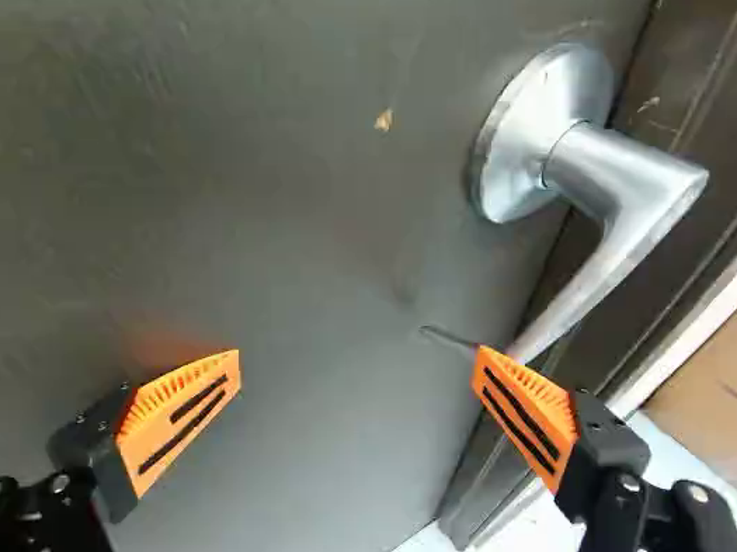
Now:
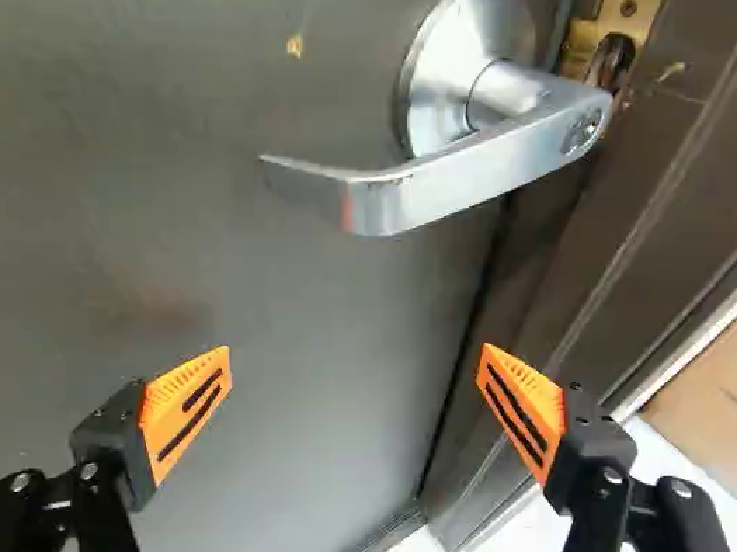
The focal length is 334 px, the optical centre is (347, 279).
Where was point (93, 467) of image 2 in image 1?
on the gripper
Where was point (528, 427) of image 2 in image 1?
on the gripper
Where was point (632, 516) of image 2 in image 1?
on the gripper
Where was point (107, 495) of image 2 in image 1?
on the gripper
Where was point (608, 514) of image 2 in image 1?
on the gripper
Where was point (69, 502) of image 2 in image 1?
on the gripper
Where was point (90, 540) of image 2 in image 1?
on the gripper
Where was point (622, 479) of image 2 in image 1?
on the gripper
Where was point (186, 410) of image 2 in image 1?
moved
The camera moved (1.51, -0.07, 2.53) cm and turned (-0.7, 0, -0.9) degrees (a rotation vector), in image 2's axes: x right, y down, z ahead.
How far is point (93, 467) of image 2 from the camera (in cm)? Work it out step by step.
Same point in image 1: it moves with the camera, so can't triangulate
Depth ≈ 10.1 cm
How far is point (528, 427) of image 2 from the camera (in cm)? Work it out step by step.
Same point in image 1: it moves with the camera, so can't triangulate
Depth ≈ 13.5 cm
